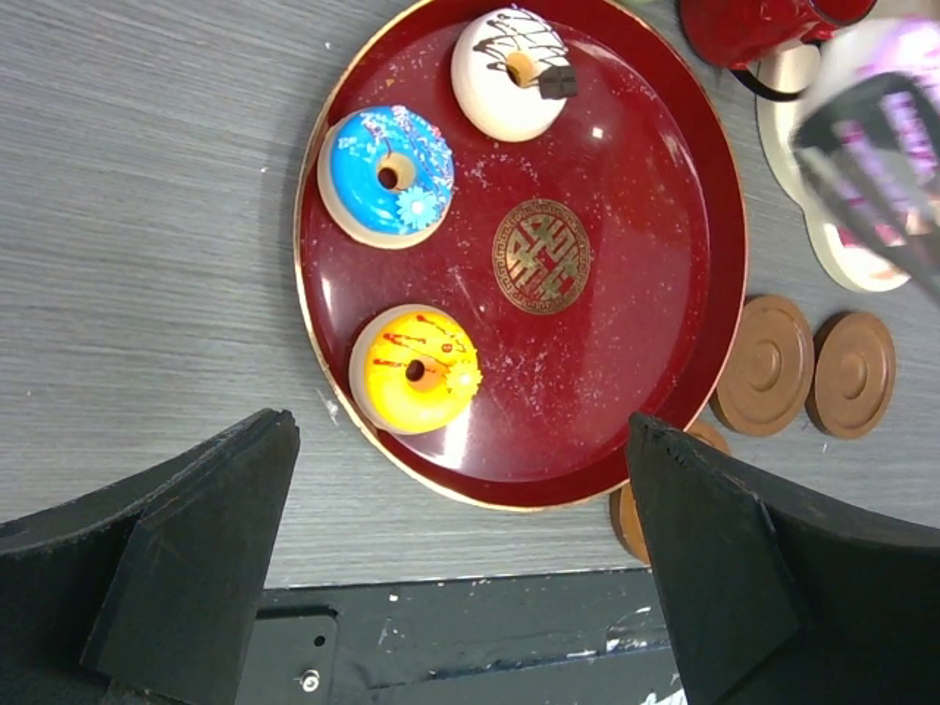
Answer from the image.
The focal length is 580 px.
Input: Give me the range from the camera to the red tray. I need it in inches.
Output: Roughly 14.7 in.
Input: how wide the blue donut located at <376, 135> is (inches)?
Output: My estimate is 2.3 in.
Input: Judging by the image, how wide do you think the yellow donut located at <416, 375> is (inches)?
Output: It's about 2.6 in across.
